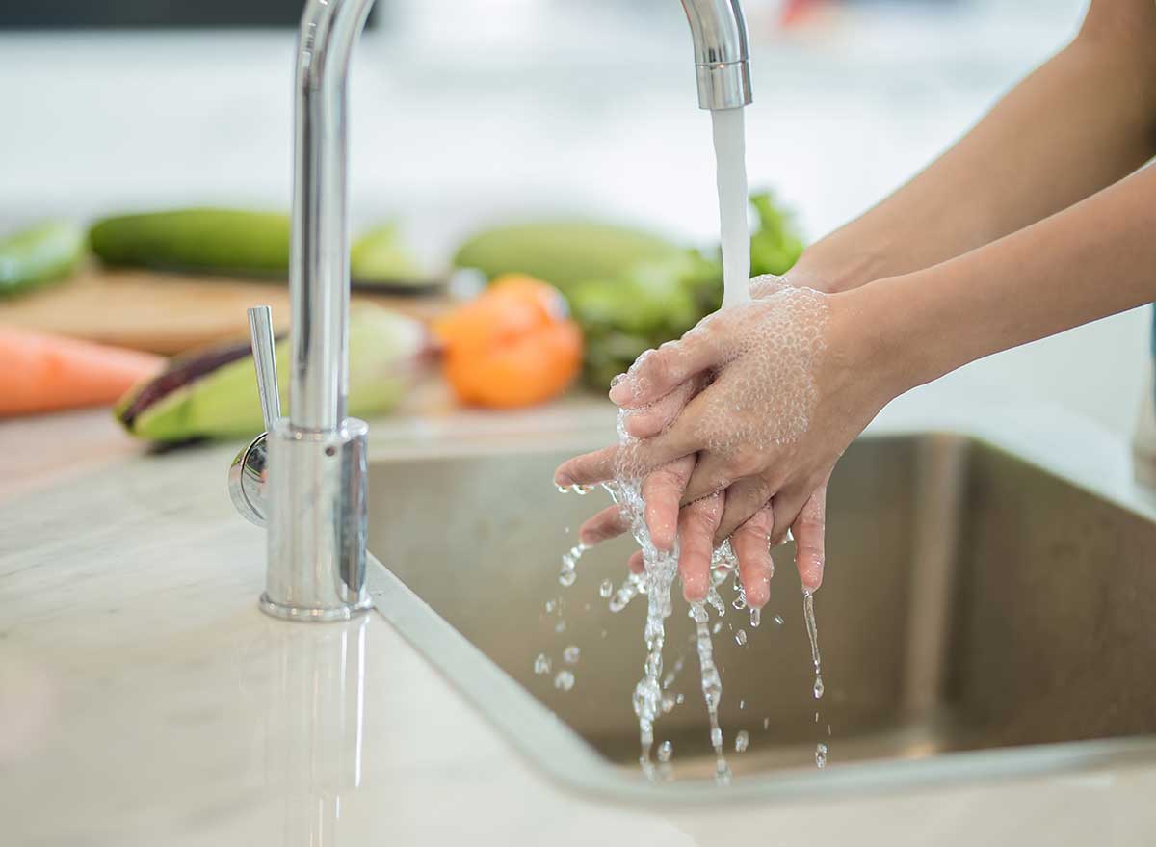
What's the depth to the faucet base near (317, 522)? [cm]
Roughly 94.5 centimetres.
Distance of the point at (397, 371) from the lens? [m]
About 1.332 metres.
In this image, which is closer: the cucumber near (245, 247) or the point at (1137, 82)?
The point at (1137, 82), by the look of it.
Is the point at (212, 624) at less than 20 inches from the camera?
No.
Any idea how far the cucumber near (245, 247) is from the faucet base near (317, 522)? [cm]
About 78.9 centimetres apart.
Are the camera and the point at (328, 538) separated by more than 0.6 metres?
Yes.
